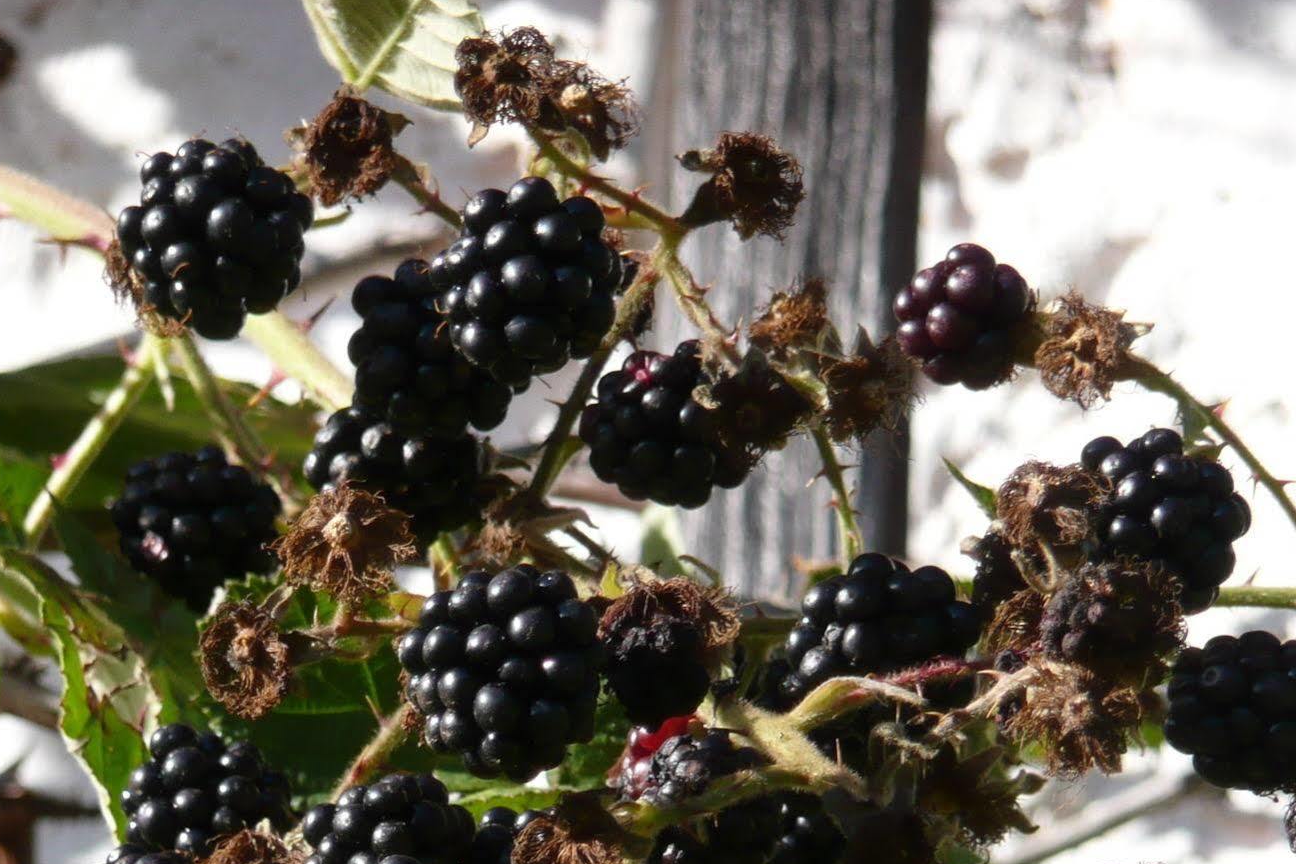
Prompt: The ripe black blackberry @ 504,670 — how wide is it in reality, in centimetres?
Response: Around 2 cm, I'd say.

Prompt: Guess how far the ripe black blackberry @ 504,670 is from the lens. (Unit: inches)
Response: 11 in.

